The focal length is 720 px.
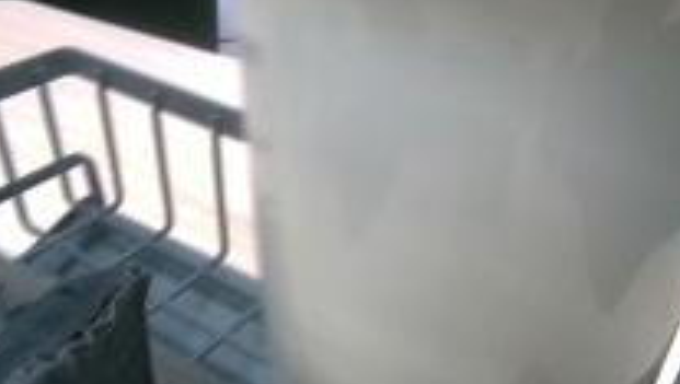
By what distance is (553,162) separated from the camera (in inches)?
3.34

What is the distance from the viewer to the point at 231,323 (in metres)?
0.24

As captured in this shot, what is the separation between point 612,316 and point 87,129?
15.24 inches

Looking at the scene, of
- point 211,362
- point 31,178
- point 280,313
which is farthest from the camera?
point 31,178

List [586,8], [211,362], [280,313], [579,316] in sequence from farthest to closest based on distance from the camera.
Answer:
[211,362] > [280,313] > [579,316] > [586,8]

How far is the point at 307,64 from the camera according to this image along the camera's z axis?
9.2 cm

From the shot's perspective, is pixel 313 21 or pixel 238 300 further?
pixel 238 300

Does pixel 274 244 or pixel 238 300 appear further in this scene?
pixel 238 300

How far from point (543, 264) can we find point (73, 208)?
0.762ft

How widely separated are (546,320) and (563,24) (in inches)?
1.66

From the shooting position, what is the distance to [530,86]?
3.16 inches

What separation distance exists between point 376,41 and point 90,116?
0.40 m

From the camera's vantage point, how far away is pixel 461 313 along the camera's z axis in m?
0.10

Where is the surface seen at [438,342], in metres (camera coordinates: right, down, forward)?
(0.014, 0.022, 0.102)

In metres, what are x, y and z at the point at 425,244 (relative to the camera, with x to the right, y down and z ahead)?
(0.011, 0.007, 0.094)

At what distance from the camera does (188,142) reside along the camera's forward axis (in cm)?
42.4

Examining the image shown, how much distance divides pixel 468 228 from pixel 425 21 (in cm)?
2.7

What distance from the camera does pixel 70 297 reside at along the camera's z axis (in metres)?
0.09

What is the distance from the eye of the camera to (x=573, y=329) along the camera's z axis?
100mm

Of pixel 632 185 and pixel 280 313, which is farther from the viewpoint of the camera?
pixel 280 313

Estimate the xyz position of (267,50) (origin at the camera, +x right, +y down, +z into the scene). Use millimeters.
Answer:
(-10, -19, 99)

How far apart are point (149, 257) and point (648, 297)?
21.1cm

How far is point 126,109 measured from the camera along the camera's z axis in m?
0.46
